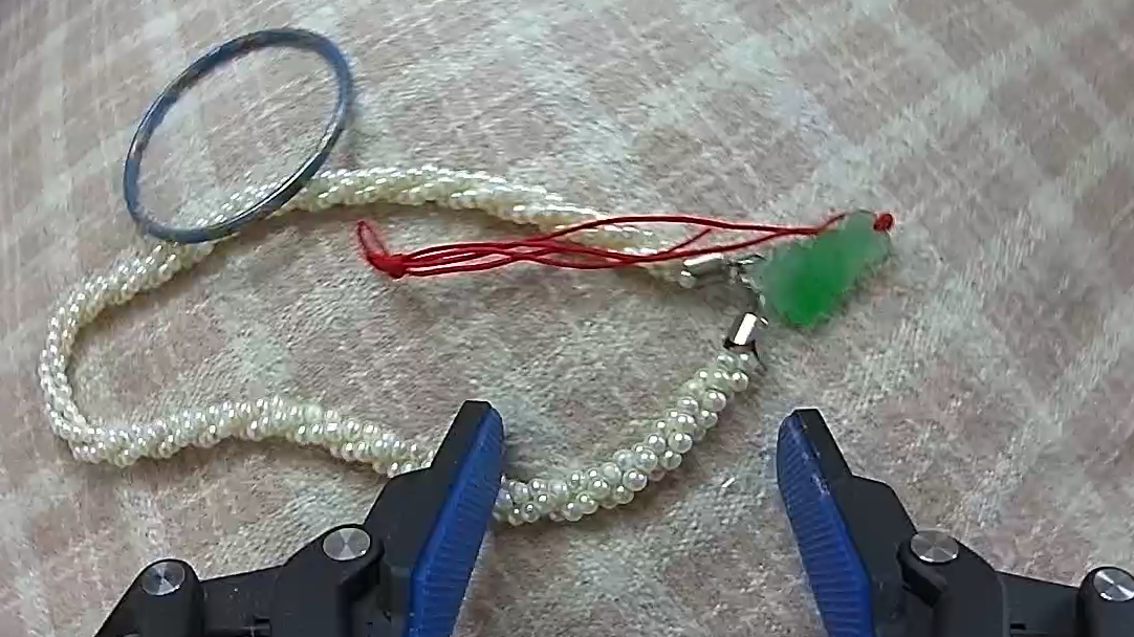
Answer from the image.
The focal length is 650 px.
Q1. For grasp planning: is the width of the green pendant at [805, 279] more than 30 millimetres?
A1. Nope.

Q2. For horizontal centring in the photo, must the green pendant at [805, 279] travel left or right?
A2. left

